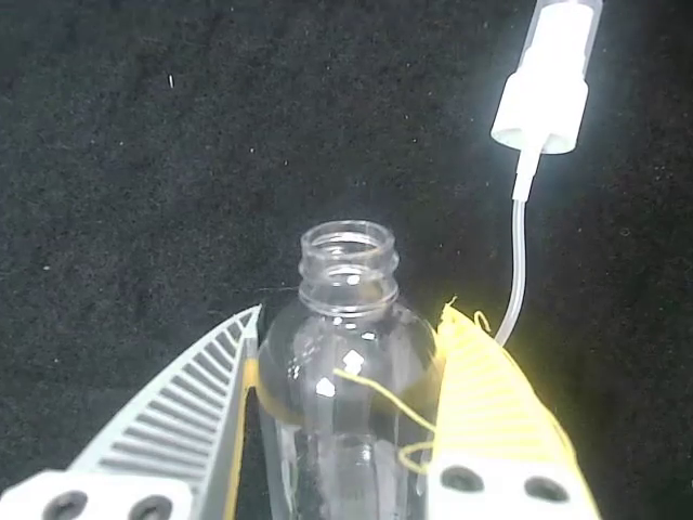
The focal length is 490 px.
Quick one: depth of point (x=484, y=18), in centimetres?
Close to 15.3 centimetres.
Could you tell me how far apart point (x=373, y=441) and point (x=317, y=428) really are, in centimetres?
Roughly 1.2 centimetres in a straight line.
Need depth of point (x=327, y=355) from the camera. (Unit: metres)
0.107 metres from the camera.
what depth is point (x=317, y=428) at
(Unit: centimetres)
Estimated at 10.5 centimetres.
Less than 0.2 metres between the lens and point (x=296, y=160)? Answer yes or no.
yes
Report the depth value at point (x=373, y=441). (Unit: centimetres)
Somewhere near 10.4 centimetres.
